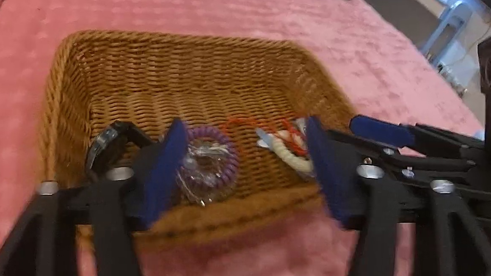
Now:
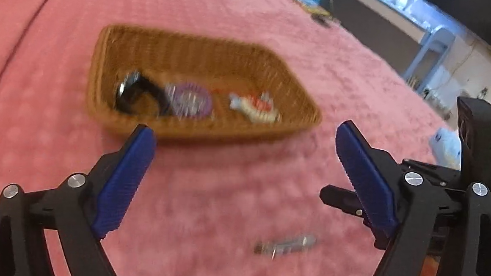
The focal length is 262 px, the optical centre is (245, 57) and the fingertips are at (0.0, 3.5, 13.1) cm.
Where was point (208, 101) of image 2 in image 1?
[229, 153]
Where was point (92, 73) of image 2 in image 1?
[46, 126]
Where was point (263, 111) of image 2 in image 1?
[305, 153]
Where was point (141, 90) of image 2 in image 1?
[126, 142]
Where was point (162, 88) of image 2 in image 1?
[158, 134]
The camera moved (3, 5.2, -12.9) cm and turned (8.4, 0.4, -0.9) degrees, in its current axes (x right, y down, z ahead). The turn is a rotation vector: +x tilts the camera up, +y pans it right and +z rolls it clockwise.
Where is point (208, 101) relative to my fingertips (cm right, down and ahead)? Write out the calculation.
In image 1: (229, 153)
Lens distortion: small
With the camera's turn undone = (229, 153) rotated by (-8.4, -0.4, 0.9) degrees = (224, 199)
Disparity in y = 199 - 101 = 98 px
Pixels from centre = 199 - 57 = 142 px
Depth = (focal length * move down - pixels from centre * move ahead) / disparity = (262 * 5.2 - 142 * (-12.9)) / 98 = (1362.4 - (-1831.8)) / 98 = 3194.2 / 98 = 32.6 cm
Right of the camera: about -4.7 cm
Down from the camera: about 5.6 cm
From the fingertips = (right, down, depth) - fingertips = (-4.7, 5.6, 32.6) - (0.0, 3.5, 13.1) = (-4.7, 2.1, 19.5) cm
Between the fingers? no
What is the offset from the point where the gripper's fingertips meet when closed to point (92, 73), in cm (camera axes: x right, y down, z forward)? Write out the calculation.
In image 1: (46, 126)
Lens distortion: too large to triangulate
Depth by eye: about 24.3 cm
Right of the camera: about -16.2 cm
Down from the camera: about 1.7 cm
From the fingertips = (right, down, depth) - fingertips = (-16.2, 1.7, 24.3) - (0.0, 3.5, 13.1) = (-16.2, -1.8, 11.2) cm
Between the fingers? no
